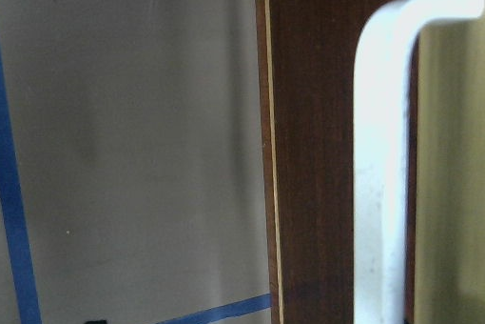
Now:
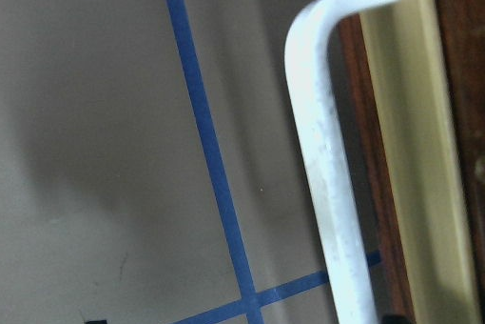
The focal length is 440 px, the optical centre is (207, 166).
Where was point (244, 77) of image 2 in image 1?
[62, 101]
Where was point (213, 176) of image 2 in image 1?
[6, 211]
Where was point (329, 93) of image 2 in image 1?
moved
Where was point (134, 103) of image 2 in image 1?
out of view
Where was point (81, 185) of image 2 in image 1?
out of view
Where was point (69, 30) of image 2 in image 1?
out of view
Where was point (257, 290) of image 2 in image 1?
out of view
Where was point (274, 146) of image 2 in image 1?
[90, 184]
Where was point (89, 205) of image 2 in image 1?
out of view
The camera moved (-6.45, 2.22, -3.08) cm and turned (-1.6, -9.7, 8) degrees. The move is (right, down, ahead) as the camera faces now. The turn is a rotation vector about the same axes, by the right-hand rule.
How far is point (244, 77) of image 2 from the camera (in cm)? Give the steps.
Match in image 1: (62, 101)
Lens distortion: small
Corrected for the turn = (62, 101) rotated by (1.6, 9.7, -8) degrees = (132, 106)
Shift in x = 132 − 244 = -112 px
Pixels from centre = 132 − 207 = -75 px
Depth = (focal length × move right − pixels from centre × move ahead) / shift = (440 × (-6.45) − (-75) × (-3.08)) / (-112) = (-2838 − 231) / (-112) = -3069 / (-112) = 27.4 cm
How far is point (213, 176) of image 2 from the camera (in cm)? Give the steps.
Match in image 1: (6, 211)
Lens distortion: small
Corrected for the turn = (6, 211) rotated by (1.6, 9.7, -8) degrees = (97, 217)
Shift in x = 97 − 213 = -116 px
Pixels from centre = 97 − 207 = -110 px
Depth = (focal length × move right − pixels from centre × move ahead) / shift = (440 × (-6.45) − (-110) × (-3.08)) / (-116) = (-2838 − 338.8) / (-116) = -3176.8 / (-116) = 27.4 cm
